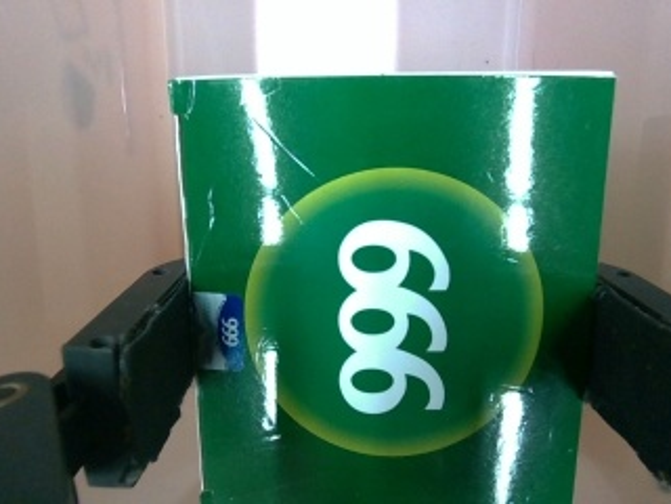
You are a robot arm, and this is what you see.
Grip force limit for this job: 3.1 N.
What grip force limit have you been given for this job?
The grip force limit for this job is 3.1 N.
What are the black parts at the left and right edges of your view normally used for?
Gripping and holding objects
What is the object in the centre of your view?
A green box
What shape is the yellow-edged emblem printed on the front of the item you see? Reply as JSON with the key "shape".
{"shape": "circle"}
Which has the larger depth value, the spot at pixel (175, 45) or the green box at (391, 284)? Answer in JSON.
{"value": "spot at pixel (175, 45)"}
